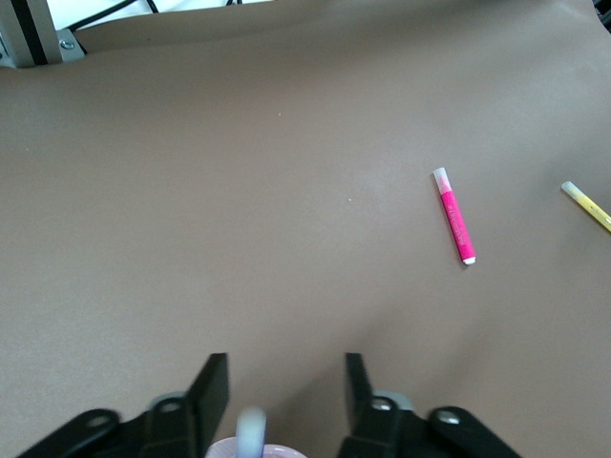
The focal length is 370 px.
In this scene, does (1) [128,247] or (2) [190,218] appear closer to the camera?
(1) [128,247]

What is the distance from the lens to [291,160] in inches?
16.16

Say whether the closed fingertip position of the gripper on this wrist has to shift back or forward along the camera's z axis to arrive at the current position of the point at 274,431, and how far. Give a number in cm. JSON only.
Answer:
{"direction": "forward", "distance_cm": 14.2}

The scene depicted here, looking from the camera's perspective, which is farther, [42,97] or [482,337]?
[482,337]

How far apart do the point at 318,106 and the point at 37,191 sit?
30.6 centimetres

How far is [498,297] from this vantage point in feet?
1.43

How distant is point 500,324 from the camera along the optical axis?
0.42 meters

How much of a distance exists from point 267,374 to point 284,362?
0.060 ft

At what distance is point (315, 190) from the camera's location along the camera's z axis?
0.41 metres

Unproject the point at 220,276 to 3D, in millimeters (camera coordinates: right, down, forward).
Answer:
(-81, 39, 337)

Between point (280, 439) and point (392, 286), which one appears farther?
point (392, 286)

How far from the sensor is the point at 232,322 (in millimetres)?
326

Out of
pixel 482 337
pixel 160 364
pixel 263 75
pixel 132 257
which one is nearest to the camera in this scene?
pixel 160 364

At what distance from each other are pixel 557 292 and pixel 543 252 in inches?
2.13

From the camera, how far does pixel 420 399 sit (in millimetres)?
360

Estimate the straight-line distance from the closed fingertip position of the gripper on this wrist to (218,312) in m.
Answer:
0.17

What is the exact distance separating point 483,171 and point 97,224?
0.48 metres

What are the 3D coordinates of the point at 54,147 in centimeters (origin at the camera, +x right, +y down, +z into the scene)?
(-22.7, -7.7, 32.8)

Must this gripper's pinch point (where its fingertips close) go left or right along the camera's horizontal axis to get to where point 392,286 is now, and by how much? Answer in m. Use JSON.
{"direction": "right", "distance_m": 0.100}

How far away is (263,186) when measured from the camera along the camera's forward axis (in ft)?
1.26

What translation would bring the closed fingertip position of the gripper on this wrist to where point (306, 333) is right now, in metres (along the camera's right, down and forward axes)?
(0.009, 0.031, 0.181)

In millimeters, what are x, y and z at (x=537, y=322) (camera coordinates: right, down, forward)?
(275, 107, 440)

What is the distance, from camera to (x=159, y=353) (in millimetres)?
297

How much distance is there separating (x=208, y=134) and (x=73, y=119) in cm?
12.3

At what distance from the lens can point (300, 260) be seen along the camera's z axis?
1.211ft

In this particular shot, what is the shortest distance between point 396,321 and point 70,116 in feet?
1.23

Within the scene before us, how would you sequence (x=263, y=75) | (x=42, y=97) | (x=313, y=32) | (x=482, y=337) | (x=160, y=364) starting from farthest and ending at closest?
1. (x=313, y=32)
2. (x=263, y=75)
3. (x=482, y=337)
4. (x=42, y=97)
5. (x=160, y=364)
